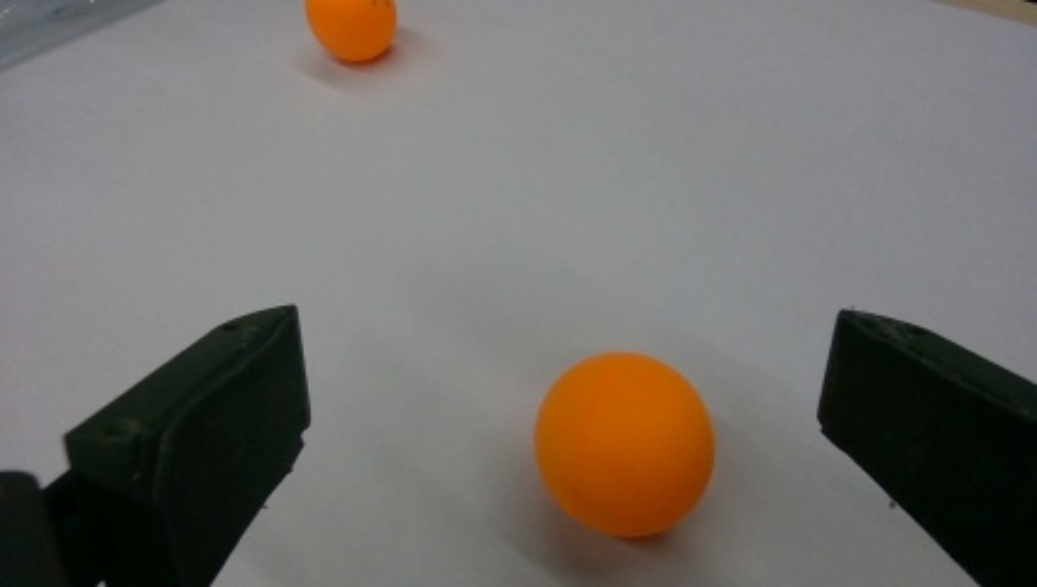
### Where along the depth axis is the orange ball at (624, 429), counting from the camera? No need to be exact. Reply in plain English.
The estimated depth of the orange ball at (624, 429) from the camera is 0.11 m.

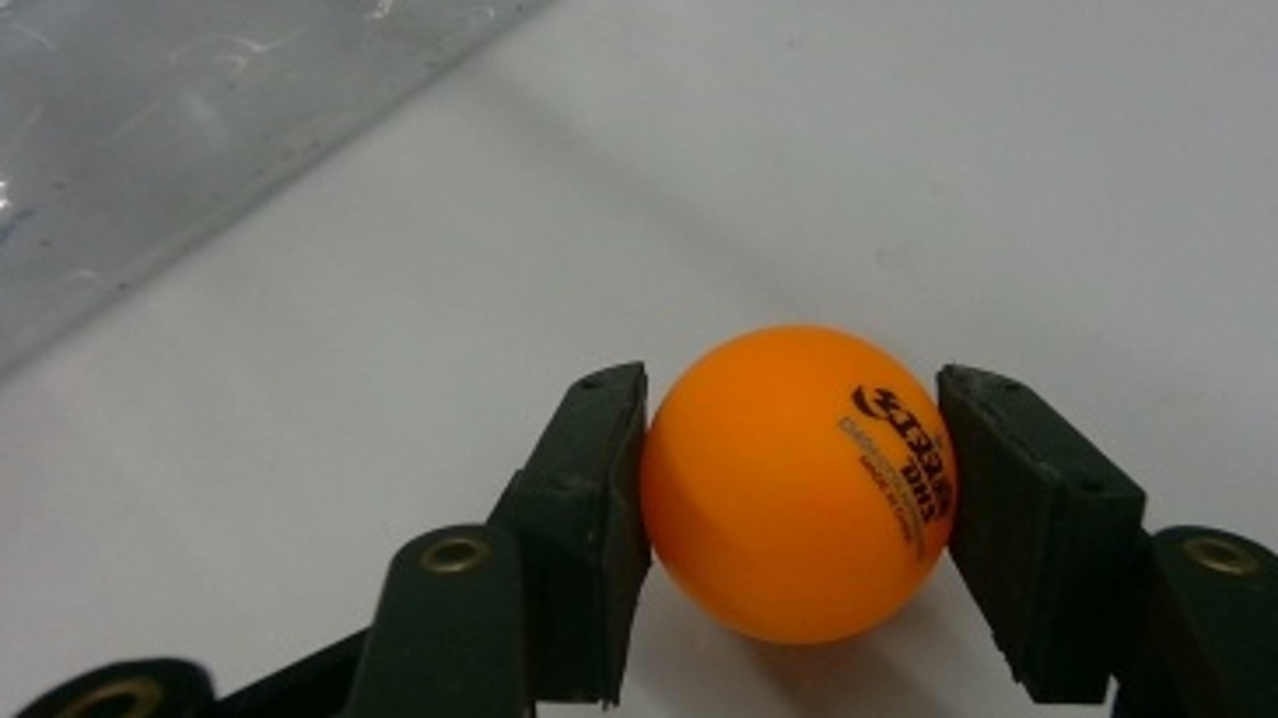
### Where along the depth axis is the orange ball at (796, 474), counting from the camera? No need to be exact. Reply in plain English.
The estimated depth of the orange ball at (796, 474) from the camera is 0.07 m.

